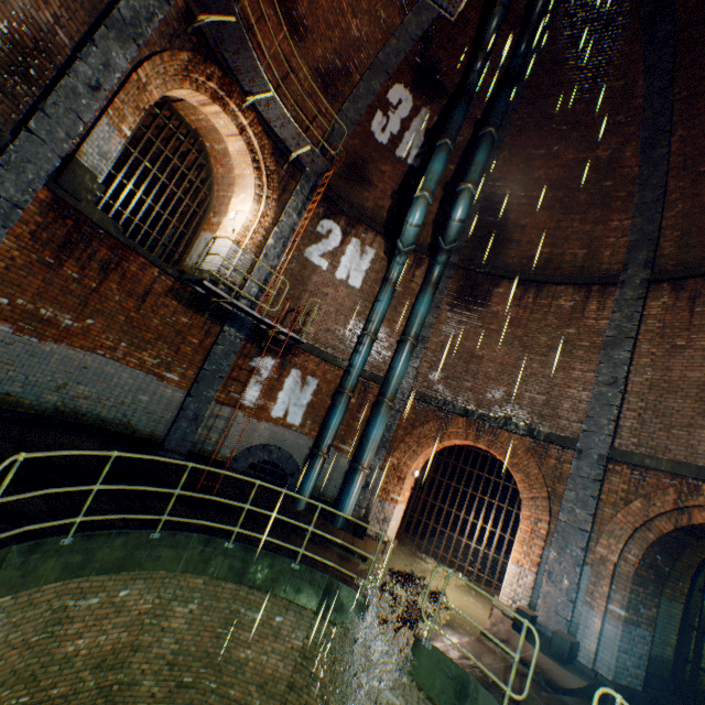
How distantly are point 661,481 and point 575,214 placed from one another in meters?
8.35

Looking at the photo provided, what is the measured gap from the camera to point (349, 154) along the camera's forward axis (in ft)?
39.5

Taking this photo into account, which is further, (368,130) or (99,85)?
(368,130)

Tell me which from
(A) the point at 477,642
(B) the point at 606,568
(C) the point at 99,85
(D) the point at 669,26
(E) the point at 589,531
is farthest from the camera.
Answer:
(D) the point at 669,26

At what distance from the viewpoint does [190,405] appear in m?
9.46

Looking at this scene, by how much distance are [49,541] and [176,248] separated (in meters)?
9.36

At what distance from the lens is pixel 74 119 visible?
6.14m

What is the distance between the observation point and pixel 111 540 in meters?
5.55

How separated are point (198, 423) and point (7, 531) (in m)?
5.18

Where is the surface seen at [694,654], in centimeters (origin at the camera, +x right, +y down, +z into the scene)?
(786, 695, 810)

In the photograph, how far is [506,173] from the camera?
1253cm

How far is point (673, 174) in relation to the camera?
388 inches

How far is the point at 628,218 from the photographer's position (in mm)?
10570

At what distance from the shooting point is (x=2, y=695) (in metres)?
5.06

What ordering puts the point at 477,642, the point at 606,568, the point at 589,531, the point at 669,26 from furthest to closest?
the point at 669,26, the point at 589,531, the point at 606,568, the point at 477,642

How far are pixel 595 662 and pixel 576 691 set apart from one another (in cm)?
104

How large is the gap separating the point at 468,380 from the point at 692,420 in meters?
5.19

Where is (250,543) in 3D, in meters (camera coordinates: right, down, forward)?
(-2.08, 3.90, 7.20)

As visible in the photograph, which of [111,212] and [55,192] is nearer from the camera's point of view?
[55,192]

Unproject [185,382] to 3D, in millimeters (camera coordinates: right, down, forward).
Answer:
(-4509, 818, 9523)

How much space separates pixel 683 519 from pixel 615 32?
1304 centimetres

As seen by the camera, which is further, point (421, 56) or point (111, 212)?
point (421, 56)

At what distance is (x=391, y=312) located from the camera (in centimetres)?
1223
